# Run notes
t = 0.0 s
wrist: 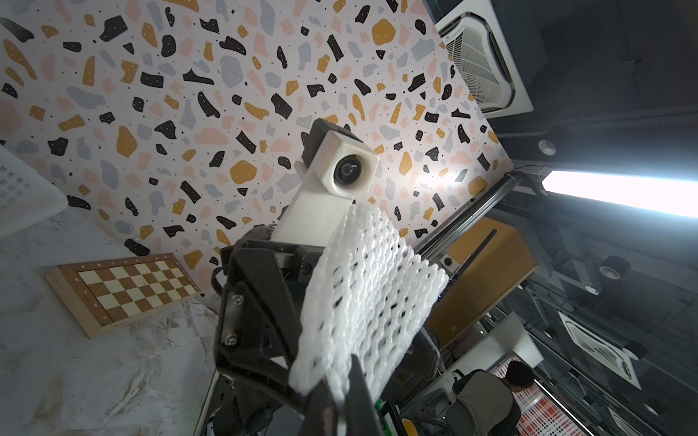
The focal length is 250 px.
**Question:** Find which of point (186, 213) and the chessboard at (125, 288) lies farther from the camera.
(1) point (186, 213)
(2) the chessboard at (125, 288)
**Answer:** 1

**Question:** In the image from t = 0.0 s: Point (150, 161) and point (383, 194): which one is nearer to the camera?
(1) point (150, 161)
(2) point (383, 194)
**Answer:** 1

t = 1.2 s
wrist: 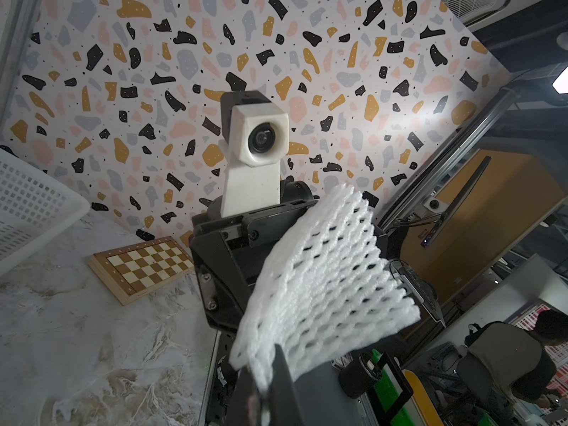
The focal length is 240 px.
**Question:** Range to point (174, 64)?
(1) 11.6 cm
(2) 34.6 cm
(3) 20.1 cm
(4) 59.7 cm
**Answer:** 4

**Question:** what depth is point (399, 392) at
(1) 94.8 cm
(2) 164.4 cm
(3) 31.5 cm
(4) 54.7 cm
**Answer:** 1

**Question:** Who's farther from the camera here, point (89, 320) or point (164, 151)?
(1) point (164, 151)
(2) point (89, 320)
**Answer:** 1

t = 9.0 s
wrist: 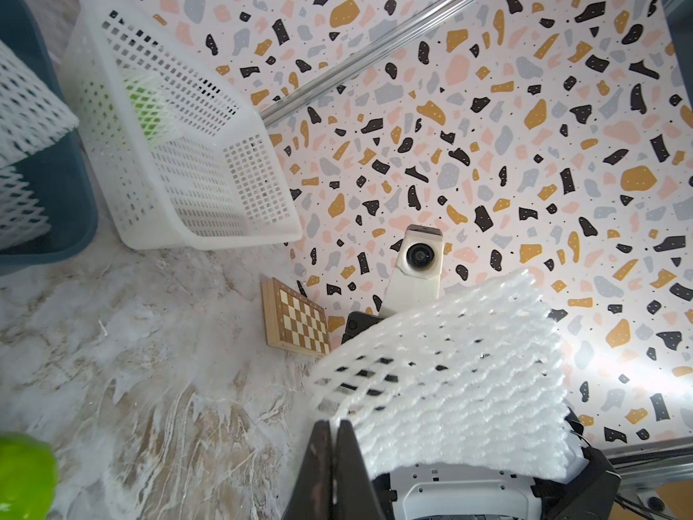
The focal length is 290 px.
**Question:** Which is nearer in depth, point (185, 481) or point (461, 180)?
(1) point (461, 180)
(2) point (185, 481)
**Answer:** 2

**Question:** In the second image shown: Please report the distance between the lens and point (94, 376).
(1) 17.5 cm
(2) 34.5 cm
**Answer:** 2

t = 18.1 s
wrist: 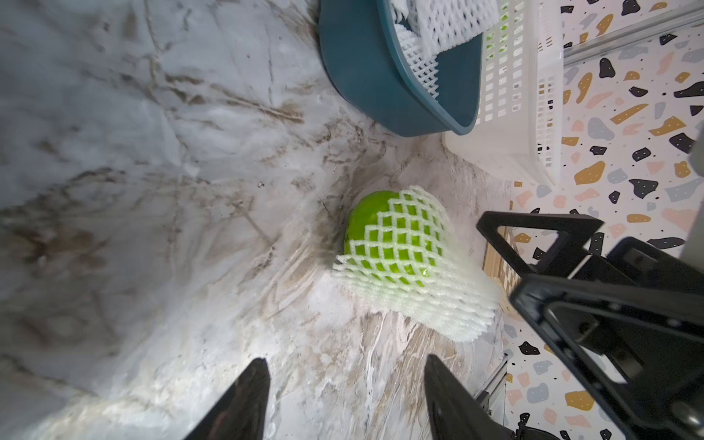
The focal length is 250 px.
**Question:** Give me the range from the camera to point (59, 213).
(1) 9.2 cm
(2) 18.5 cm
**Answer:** 1

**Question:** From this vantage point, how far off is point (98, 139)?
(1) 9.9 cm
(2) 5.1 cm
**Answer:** 1

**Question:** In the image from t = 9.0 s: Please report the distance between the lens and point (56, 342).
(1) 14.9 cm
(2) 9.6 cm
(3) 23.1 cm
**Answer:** 3

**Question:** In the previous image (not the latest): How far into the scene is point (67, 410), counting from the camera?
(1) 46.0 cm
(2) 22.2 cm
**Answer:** 2

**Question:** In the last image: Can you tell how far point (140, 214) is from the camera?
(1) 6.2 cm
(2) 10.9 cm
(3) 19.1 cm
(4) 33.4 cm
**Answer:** 2

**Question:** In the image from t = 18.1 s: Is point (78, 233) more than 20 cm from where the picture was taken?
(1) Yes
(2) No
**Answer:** 2

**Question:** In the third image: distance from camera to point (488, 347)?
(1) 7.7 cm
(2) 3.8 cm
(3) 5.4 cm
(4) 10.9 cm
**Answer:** 4

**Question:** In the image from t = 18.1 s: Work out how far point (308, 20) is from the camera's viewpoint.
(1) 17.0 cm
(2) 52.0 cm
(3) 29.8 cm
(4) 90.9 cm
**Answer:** 1

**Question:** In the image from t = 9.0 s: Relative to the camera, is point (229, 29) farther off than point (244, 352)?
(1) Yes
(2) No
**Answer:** 1

